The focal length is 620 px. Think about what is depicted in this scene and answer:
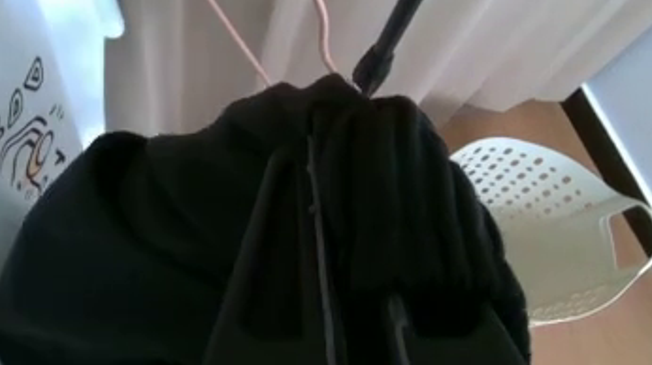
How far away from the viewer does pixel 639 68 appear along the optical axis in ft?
4.921

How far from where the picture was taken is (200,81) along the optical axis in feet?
3.360

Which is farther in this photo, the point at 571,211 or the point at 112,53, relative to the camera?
the point at 571,211

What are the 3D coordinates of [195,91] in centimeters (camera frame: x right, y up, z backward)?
(-22.6, 15.8, -105.4)

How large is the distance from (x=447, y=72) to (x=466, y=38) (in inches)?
5.07

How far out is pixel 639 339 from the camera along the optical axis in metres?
1.508

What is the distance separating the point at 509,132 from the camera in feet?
5.466

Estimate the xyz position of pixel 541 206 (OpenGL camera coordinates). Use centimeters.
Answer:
(47.0, -5.1, -137.5)

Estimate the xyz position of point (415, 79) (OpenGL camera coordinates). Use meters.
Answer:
(0.174, 0.202, -1.223)

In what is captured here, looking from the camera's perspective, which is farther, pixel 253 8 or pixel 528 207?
pixel 528 207

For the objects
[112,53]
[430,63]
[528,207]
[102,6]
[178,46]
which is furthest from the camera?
[528,207]

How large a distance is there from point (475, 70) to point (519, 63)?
4.77 inches

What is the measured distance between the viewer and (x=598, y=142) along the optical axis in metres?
1.674

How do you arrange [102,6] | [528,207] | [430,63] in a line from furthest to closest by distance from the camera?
[528,207]
[430,63]
[102,6]

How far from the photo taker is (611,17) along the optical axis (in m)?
1.358

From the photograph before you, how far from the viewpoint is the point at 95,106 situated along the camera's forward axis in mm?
776

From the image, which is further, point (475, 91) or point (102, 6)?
point (475, 91)

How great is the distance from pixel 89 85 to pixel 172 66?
0.220 meters

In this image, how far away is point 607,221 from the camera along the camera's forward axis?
4.076ft

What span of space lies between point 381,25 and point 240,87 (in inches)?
9.87

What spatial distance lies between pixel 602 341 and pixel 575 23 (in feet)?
2.418

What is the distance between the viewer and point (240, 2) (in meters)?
0.808

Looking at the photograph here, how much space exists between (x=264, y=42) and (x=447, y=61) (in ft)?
1.368
